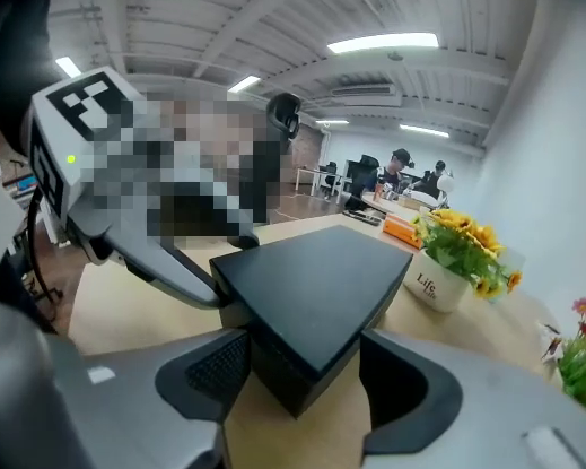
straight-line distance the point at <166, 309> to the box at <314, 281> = 0.208 m.
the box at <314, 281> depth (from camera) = 0.108 m.
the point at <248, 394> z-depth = 0.116 m.
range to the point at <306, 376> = 0.065 m.
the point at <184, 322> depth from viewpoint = 0.174 m.
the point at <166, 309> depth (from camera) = 0.185 m.
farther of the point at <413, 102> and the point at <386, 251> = The point at <413, 102>.
